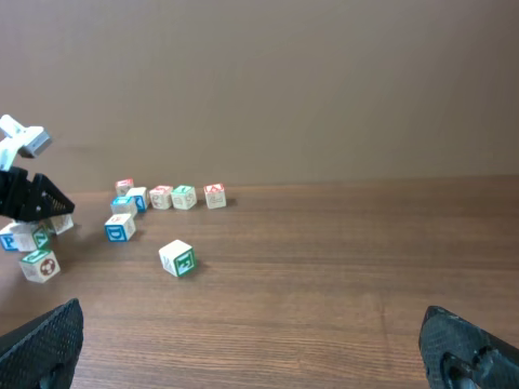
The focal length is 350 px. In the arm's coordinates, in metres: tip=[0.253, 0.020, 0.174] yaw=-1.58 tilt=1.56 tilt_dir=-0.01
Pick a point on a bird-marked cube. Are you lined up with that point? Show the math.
Bird-marked cube: pixel (119, 226)
Where the gripper would land if lowered straight down: below the picture
Gap right in the picture ≈ -0.209 m
Gap up in the picture ≈ 0.361 m
Picture right, in the arm's axes = (cos(yaw), sin(yaw)) = (cos(-1.58), sin(-1.58)) = (-0.009, -1.000)
Picture up, in the arm's axes = (-sin(yaw), cos(yaw)) = (1.000, -0.009)
Move = gap right × picture right + gap up × picture up = -0.209 × (-0.009, -1.000) + 0.361 × (1.000, -0.009) = (0.363, 0.206) m
New position = tip + move = (0.253, 0.020) + (0.363, 0.206) = (0.616, 0.226) m
Length of the move = √(0.363² + 0.206²) = 0.417 m
Lined up (within 0.02 m)? 0.417 ≥ 0.02, so no
